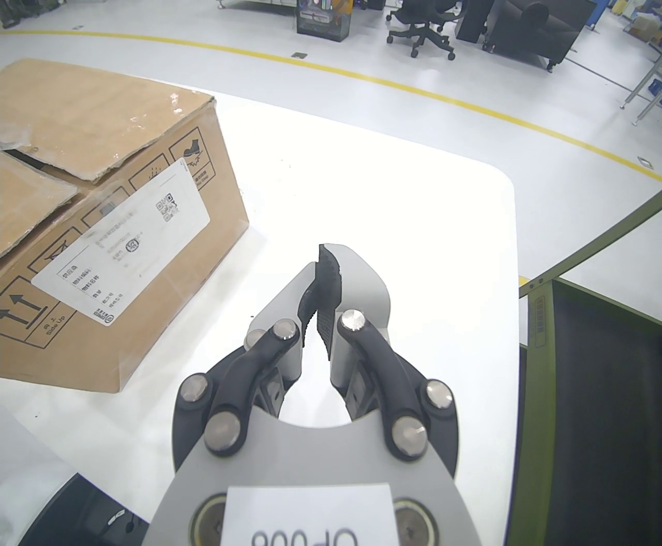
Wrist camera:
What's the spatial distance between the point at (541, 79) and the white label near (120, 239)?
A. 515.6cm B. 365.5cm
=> B. 365.5cm
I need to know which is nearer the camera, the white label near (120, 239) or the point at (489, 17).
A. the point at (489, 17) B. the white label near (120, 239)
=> B. the white label near (120, 239)
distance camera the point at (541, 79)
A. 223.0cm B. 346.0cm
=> A. 223.0cm
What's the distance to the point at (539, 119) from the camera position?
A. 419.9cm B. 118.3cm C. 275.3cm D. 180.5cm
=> D. 180.5cm
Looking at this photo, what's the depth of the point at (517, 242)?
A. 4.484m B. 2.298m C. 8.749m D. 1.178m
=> D. 1.178m
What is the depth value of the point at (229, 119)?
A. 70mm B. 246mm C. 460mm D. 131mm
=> C. 460mm
